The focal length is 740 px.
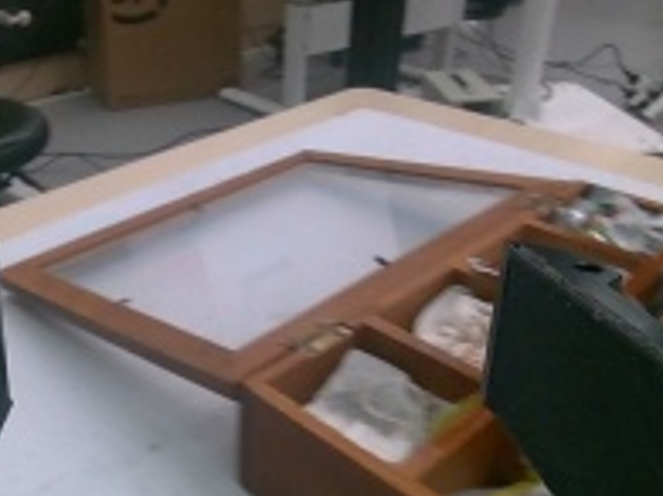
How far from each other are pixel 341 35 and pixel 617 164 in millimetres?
1928

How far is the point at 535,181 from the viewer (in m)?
0.45

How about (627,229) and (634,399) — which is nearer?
(634,399)

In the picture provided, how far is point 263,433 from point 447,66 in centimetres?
271.1

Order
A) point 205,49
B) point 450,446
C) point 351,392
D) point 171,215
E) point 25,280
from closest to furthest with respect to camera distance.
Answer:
point 450,446, point 351,392, point 25,280, point 171,215, point 205,49

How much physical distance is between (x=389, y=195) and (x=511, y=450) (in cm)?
24.4

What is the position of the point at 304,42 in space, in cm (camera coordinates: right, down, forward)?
(-9.7, -65.1, 240.2)

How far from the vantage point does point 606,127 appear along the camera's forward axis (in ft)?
7.78

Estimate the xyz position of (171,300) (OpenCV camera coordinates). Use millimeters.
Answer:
(-87, 29, 395)

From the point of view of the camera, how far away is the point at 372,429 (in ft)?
0.86

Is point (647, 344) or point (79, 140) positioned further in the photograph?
point (79, 140)

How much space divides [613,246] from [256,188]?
8.95 inches

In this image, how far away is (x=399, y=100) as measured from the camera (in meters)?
0.79

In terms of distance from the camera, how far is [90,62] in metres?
2.65

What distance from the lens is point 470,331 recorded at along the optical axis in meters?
0.32

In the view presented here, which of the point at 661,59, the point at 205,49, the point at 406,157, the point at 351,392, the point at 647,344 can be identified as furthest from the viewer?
the point at 661,59

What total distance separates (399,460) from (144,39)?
2534 millimetres

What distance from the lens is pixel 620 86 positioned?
2893 mm

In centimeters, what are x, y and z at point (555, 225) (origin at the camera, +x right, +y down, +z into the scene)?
(10.7, -1.0, 39.4)

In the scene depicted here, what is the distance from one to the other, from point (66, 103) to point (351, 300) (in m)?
2.58

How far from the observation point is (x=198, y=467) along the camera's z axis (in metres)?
0.29

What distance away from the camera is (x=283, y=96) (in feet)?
8.81

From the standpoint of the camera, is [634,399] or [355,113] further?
[355,113]
